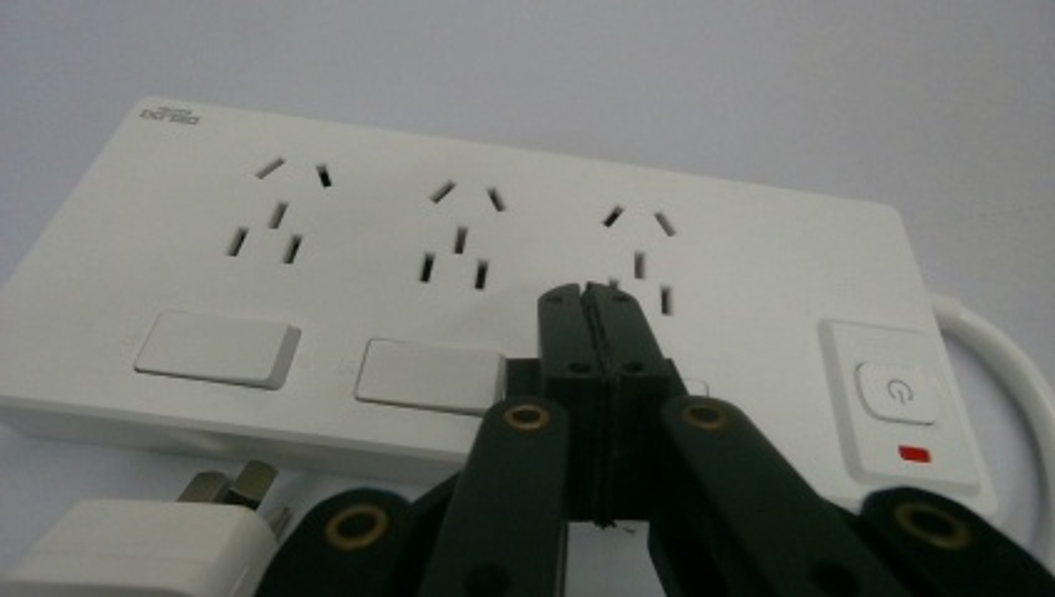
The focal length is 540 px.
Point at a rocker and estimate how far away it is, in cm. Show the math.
Position in the image: (429, 374)
Edge pixels: (426, 409), (434, 348)
Apparent size = sqrt((434 - 426)**2 + (409 - 348)**2) = 62 px
True size ~ 1.3 cm
Depth = focal length * true size / apparent size = 540 * 1.3 / 62 = 11.3 cm
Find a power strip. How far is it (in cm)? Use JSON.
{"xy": [374, 267], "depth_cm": 12.4}
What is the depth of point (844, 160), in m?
0.197
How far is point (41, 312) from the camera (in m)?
0.110
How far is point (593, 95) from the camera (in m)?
0.201
